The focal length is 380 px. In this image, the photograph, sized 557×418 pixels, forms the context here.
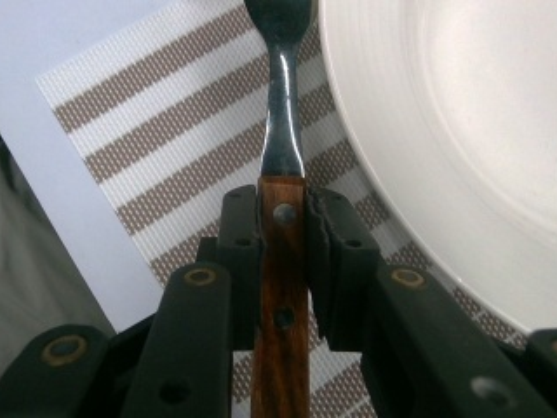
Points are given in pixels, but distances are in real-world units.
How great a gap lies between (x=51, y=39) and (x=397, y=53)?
128 millimetres

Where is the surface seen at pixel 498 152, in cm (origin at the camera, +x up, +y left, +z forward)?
(2.1, -8.0, 14.4)

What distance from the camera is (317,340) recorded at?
134mm

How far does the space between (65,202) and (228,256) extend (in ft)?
0.30

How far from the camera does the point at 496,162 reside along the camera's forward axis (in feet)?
0.47

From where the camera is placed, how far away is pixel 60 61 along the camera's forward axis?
13.9cm

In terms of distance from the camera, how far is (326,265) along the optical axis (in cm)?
7.9

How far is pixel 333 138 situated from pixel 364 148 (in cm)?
3.8

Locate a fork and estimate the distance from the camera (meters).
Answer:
(282,175), 0.098 meters

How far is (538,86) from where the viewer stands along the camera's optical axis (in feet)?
0.49

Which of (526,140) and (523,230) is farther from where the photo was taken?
(526,140)

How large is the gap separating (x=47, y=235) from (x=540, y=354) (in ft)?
0.82

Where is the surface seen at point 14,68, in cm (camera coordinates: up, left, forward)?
(5.4, 10.1, 13.7)

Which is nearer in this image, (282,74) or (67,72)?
(282,74)

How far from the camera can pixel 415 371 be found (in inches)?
2.13

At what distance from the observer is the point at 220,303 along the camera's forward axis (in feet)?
0.20

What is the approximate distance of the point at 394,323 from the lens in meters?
0.06

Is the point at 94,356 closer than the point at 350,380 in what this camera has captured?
Yes
